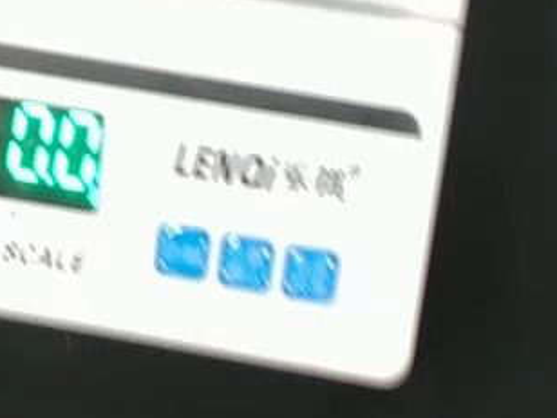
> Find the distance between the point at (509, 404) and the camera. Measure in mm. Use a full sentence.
Relative to the camera, the point at (509, 404) sits at a depth of 290 mm.
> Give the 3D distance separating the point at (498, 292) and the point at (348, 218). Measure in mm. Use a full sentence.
The distance from the point at (498, 292) to the point at (348, 218) is 54 mm.
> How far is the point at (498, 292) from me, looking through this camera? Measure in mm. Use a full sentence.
From where the picture was taken, the point at (498, 292) is about 296 mm away.
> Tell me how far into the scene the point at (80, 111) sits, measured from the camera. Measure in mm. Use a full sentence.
The point at (80, 111) has a depth from the camera of 271 mm.
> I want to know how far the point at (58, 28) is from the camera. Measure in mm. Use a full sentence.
The picture puts the point at (58, 28) at a depth of 267 mm.
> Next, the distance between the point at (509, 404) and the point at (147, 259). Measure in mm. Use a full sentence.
The straight-line distance between the point at (509, 404) and the point at (147, 259) is 102 mm.
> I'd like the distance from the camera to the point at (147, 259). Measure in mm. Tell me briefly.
The depth at the point at (147, 259) is 278 mm.
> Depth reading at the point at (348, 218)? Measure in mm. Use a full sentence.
In this image, the depth of the point at (348, 218) is roughly 268 mm.
